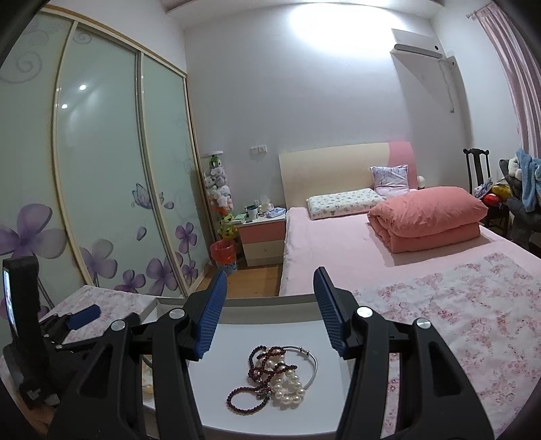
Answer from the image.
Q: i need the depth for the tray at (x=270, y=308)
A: Approximately 29 centimetres
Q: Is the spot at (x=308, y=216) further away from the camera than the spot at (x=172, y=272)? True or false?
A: True
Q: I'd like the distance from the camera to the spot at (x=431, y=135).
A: Approximately 172 centimetres
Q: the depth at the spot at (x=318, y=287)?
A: Approximately 10 centimetres
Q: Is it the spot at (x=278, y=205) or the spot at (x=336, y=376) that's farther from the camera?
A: The spot at (x=278, y=205)
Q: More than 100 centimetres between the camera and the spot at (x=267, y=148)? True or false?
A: True
